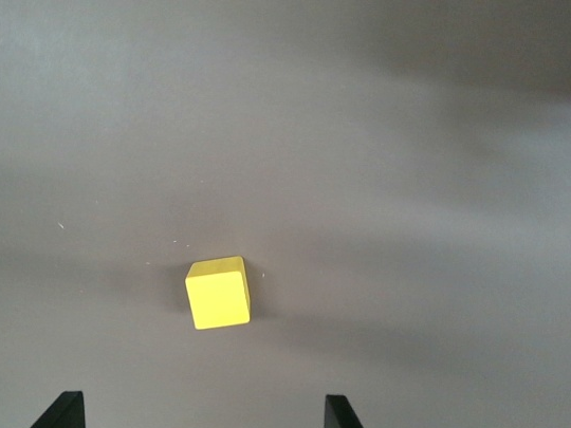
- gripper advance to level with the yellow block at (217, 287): 18.8 centimeters
